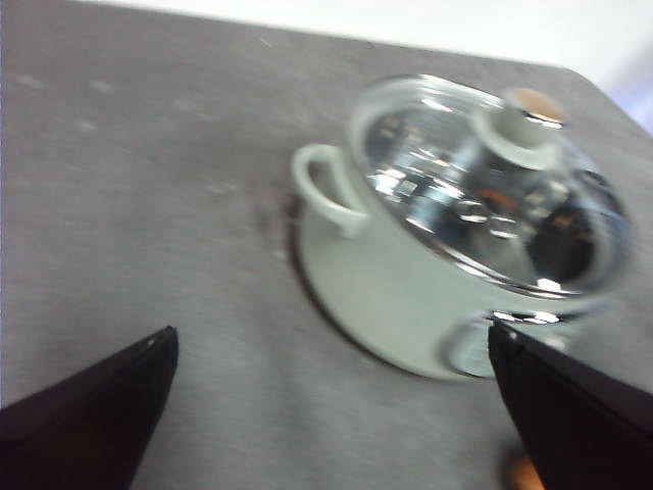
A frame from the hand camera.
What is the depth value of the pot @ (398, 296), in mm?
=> 307 millimetres
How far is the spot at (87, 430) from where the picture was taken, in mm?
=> 79 millimetres
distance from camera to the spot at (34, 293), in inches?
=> 13 inches
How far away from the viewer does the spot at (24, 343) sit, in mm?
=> 301 millimetres
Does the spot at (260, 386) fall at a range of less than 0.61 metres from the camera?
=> Yes
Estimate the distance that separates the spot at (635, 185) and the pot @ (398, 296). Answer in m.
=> 0.63 metres
